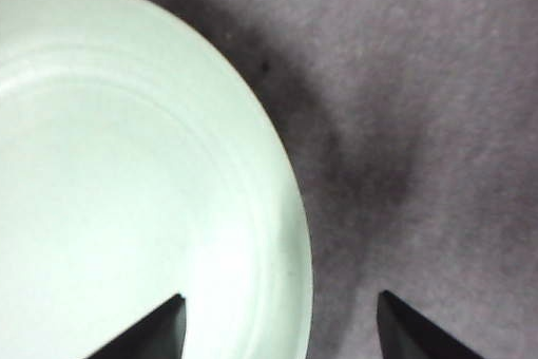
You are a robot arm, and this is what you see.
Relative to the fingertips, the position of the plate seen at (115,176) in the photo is higher.
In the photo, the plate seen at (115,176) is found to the left of the gripper.
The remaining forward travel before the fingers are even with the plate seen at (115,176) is 6.5cm.
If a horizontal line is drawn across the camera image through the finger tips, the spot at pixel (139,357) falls below it.
